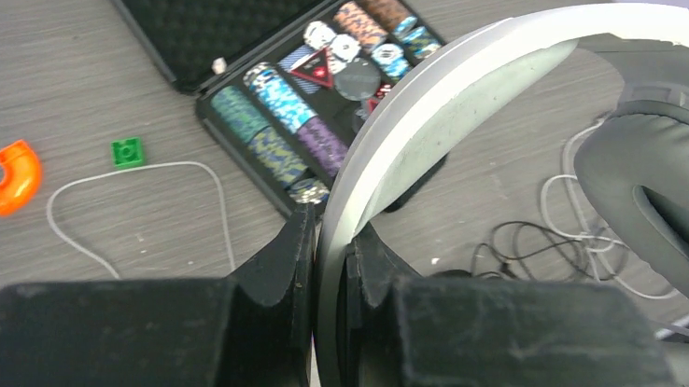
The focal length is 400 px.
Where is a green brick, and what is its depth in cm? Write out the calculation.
Position in the image: (127, 148)
Endpoints: (112, 156), (142, 150)
Apparent size = sqrt((142 - 112)^2 + (156 - 150)^2) = 31 px
Real size: about 3.5 cm
Distance = focal length * real size / apparent size = 400 * 3.5 / 31 = 45.2 cm
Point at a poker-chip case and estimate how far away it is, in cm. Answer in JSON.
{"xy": [220, 0], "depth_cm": 48.4}
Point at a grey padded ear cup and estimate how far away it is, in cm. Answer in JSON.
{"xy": [653, 160], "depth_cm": 14.0}
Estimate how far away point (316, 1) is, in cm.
55.3
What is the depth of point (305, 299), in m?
0.097
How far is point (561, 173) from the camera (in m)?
0.604
